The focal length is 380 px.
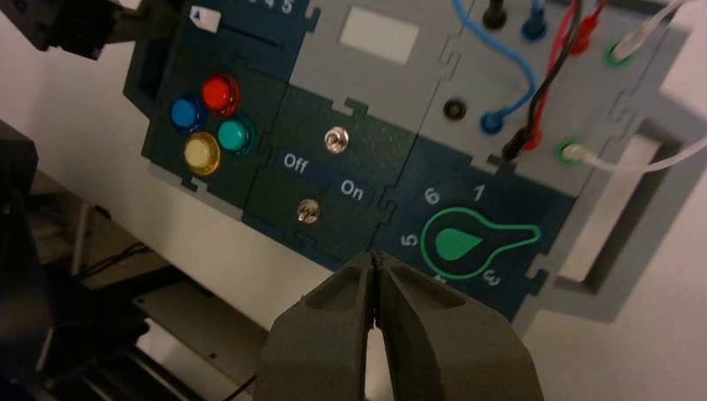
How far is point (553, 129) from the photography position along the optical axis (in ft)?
0.70

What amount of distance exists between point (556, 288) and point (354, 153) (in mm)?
151

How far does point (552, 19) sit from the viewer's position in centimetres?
20.9

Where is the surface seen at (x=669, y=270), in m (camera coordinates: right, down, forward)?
(0.233, 0.051, 0.274)

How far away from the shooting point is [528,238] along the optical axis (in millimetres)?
221

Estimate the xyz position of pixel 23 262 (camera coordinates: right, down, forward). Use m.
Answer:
(-0.310, 0.058, 0.348)

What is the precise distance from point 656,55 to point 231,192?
279 millimetres

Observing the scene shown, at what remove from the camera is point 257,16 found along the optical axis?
0.885 ft

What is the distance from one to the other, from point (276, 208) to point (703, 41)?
0.32 m

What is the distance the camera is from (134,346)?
443 mm

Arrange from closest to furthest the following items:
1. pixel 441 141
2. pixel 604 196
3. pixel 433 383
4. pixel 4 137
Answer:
pixel 433 383, pixel 441 141, pixel 604 196, pixel 4 137

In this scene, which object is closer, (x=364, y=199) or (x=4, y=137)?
(x=364, y=199)

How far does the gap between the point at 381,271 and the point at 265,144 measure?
0.18 metres

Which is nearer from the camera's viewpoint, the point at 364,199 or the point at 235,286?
the point at 364,199

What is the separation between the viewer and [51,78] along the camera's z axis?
0.46 m

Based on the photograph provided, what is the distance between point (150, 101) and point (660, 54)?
0.35 m

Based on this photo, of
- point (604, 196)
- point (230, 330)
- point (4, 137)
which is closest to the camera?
point (604, 196)

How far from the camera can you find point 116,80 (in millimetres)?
425

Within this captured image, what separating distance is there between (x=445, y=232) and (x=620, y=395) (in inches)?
8.45

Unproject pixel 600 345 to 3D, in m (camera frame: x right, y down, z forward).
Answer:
(0.193, 0.113, 0.291)

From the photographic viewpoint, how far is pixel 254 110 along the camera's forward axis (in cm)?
27.6

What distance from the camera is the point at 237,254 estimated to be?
0.39 m

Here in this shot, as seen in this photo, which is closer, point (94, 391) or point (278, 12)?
point (278, 12)
